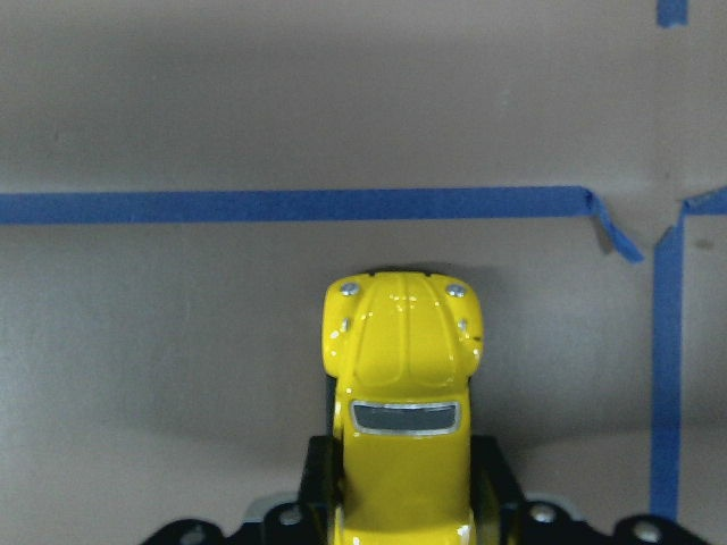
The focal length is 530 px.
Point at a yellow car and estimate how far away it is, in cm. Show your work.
Pixel: (400, 363)
Endpoints: (333, 408), (470, 408)
Apparent span = 470 - 333 = 137 px
Real span: about 3.8 cm
Distance = focal length * real span / apparent span = 530 * 3.8 / 137 = 14.7 cm
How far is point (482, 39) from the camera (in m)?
0.173
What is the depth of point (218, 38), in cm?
17.1
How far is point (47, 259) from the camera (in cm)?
17.4
